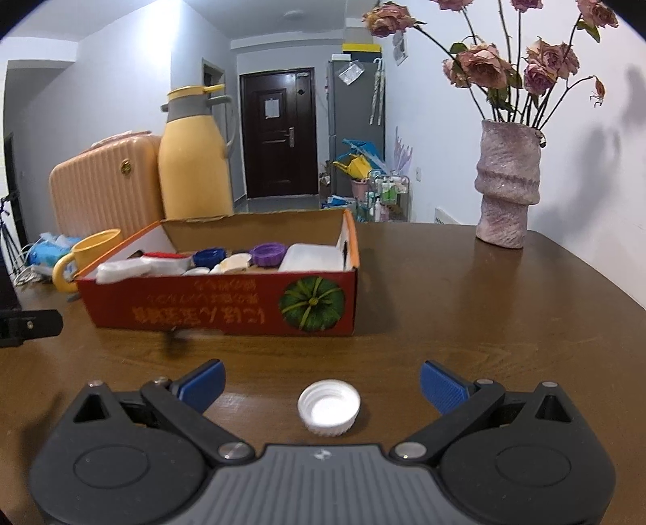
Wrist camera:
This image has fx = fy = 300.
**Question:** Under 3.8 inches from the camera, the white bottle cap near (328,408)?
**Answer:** no

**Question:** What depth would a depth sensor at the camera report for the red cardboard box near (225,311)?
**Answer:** 10.8 inches

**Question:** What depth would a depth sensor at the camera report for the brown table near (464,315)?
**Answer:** 12.2 inches

